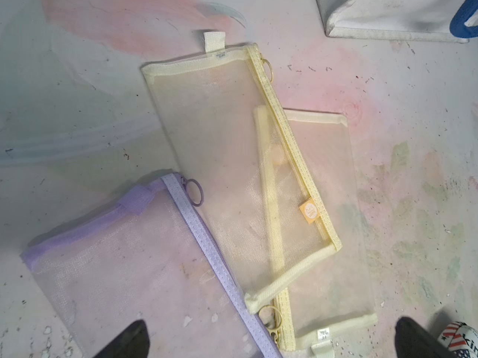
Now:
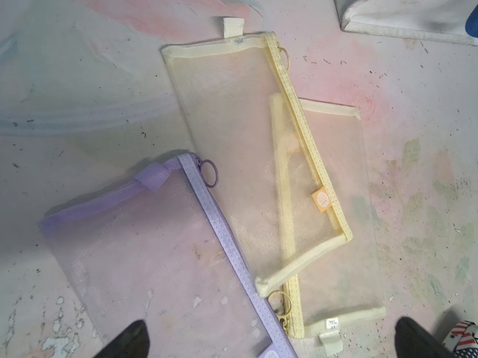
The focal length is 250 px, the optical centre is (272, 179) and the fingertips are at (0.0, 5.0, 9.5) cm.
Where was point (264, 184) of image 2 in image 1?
[251, 198]
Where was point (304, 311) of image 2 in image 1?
[295, 323]
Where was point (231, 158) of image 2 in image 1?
[216, 174]
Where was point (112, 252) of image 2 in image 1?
[99, 278]
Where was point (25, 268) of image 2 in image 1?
[10, 301]
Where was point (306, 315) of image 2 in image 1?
[297, 327]
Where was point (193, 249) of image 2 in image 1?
[181, 269]
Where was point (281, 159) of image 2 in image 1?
[267, 171]
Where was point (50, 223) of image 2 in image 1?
[34, 254]
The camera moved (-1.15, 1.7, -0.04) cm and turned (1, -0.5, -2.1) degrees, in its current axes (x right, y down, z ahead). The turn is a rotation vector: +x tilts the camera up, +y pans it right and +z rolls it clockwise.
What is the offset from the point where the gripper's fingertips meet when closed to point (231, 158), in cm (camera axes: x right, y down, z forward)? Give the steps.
In image 1: (216, 174)
Lens distortion: small
With the camera's turn undone = (216, 174) rotated by (-1, 0.5, 2.1) degrees = (218, 176)
Parallax in y = 176 − 158 = 18 px
Pixels from centre = 176 − 179 = -3 px
Depth = (focal length × move down − pixels from centre × move ahead) / parallax = (250 × 1.7 − (-3) × (-0.04)) / 18 = (425 − 0.12) / 18 = 424.88 / 18 = 23.6 cm
Right of the camera = (x − centre x) × depth / focal length = (231 − 272) × 23.6 / 250 = -3.9 cm
Down from the camera = (y − centre y) × depth / focal length = (158 − 179) × 23.6 / 250 = -2.0 cm
Offset = (right, down, depth) − fingertips = (-3.9, -2.0, 23.6) − (0.0, 5.0, 9.5) = (-3.9, -7.0, 14.1) cm
Would the fingertips close on that exact spot? no
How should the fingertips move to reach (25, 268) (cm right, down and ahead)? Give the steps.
In image 1: (10, 301)
Lens distortion: small, but non-square pixels can throw off triangulation
Depth by eye ≈ 17.3 cm
Right of the camera ≈ -17.1 cm
Down from the camera ≈ 5.7 cm
Offset = (right, down, depth) − fingertips = (-17.1, 5.7, 17.3) − (0.0, 5.0, 9.5) = (-17.1, 0.7, 7.8) cm
Would the fingertips close on that exact spot? no
